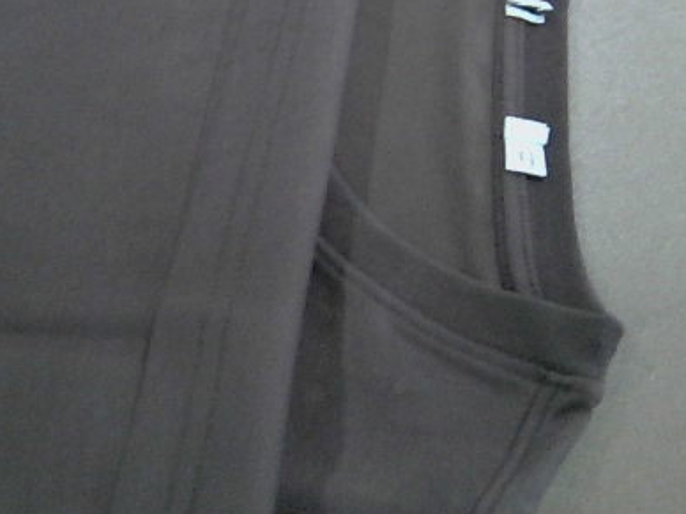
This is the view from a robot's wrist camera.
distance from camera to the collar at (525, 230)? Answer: The collar at (525, 230) has a depth from the camera of 24.2 cm.
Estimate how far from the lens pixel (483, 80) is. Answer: In camera coordinates, pixel (483, 80) has a depth of 26.3 cm.
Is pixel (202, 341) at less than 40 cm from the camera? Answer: yep
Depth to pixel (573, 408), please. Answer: In this image, the depth of pixel (573, 408) is roughly 22.2 cm.
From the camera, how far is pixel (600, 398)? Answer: The distance from the camera to pixel (600, 398) comes out to 22.4 cm.
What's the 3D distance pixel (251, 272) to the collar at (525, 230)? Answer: A string stretched from pixel (251, 272) to the collar at (525, 230) would measure 8.0 cm.
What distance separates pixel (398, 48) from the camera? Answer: Pixel (398, 48) lies at roughly 26.5 cm from the camera.
